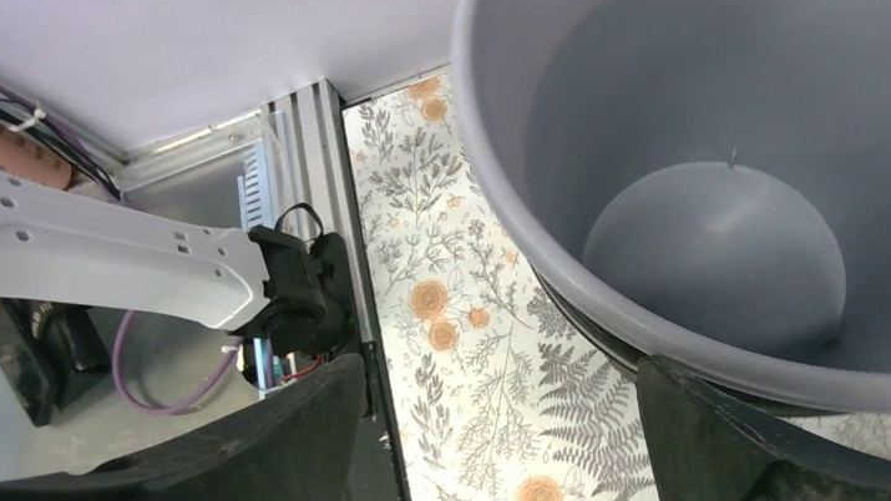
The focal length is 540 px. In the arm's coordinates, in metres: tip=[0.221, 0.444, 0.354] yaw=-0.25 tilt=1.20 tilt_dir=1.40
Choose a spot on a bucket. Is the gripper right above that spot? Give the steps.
Bucket: pixel (748, 153)
Where the gripper would land: (581, 440)
Error right in the image ~ 0.144 m
Error up in the image ~ 0.204 m
Image right, in the arm's axes = (cos(yaw), sin(yaw)) = (cos(-0.25), sin(-0.25)) = (0.969, -0.247)
Image up, in the arm's axes = (-sin(yaw), cos(yaw)) = (0.247, 0.969)
Move = error right * image right + error up * image up = 0.144 * (0.969, -0.247) + 0.204 * (0.247, 0.969) = (0.190, 0.162) m
Goal = tip + move = (0.221, 0.444) + (0.190, 0.162) = (0.411, 0.606) m
Distance to move = sqrt(0.190**2 + 0.162**2) = 0.250 m
Lined up (within 0.02 m)? 0.250 >= 0.02, so no
